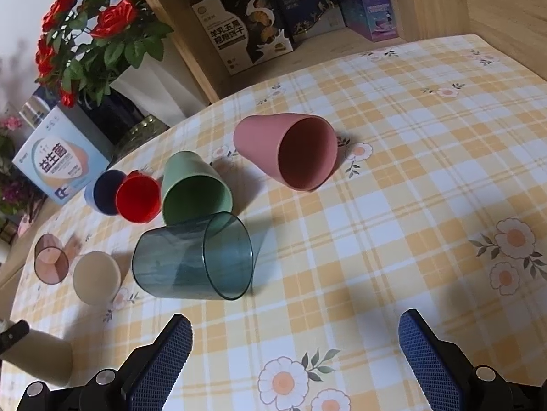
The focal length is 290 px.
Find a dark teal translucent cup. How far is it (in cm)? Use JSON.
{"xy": [201, 258], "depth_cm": 18.8}
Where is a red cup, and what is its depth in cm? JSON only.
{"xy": [137, 196], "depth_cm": 33.8}
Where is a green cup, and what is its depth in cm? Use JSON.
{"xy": [194, 191], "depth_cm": 29.8}
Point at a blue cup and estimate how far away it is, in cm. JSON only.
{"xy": [99, 194], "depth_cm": 35.1}
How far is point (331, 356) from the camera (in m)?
0.186
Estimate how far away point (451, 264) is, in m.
0.189
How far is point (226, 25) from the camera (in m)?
0.499
